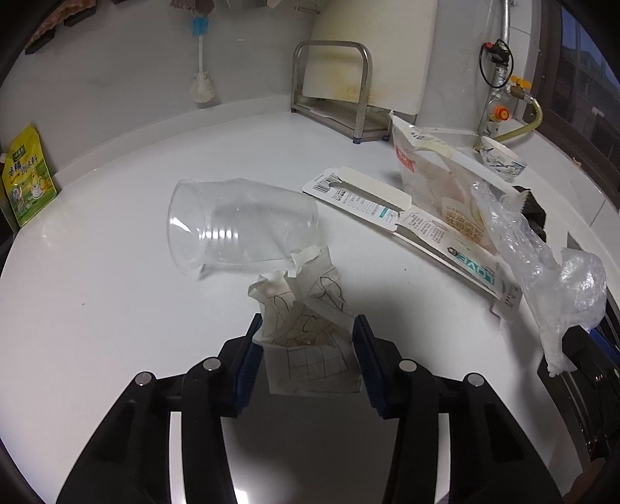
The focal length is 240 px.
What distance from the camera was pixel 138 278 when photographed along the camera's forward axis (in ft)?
0.510

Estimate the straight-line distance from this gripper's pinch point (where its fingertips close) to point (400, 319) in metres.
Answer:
0.066

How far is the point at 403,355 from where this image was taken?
5.26 inches

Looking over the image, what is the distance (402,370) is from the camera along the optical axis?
0.071m

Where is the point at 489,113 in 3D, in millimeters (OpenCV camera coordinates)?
(414, -337, 350)

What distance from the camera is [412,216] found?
18.9cm

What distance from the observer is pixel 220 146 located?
314 mm

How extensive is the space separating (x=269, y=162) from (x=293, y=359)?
0.831 feet

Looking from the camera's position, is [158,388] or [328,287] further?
[328,287]

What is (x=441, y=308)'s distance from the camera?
0.158 metres

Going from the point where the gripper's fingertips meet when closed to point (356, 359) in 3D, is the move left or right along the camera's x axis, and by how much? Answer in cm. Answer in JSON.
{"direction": "right", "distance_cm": 2.2}

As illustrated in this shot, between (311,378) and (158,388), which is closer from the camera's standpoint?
(158,388)

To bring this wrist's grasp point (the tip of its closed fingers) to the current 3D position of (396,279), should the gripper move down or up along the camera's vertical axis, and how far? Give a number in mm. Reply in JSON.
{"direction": "up", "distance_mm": 20}

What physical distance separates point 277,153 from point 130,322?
26.9 centimetres

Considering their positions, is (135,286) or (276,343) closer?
(276,343)

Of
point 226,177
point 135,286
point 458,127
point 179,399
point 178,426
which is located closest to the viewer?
point 179,399

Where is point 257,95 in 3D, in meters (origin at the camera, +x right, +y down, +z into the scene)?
(-0.109, -0.344, 0.400)

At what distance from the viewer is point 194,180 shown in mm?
250

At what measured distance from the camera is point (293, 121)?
40.3 centimetres

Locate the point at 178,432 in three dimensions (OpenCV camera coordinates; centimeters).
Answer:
(-7.4, 9.7, 9.2)

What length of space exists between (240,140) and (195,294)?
0.921ft

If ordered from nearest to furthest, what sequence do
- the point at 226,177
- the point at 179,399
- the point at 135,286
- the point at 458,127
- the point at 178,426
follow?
the point at 179,399 → the point at 178,426 → the point at 135,286 → the point at 226,177 → the point at 458,127

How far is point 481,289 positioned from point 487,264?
0.93 inches

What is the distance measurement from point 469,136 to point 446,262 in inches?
19.00

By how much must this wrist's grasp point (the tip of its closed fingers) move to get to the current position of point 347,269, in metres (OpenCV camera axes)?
(0.028, -0.028, 0.046)

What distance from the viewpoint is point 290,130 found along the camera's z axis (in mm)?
365

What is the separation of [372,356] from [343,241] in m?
0.124
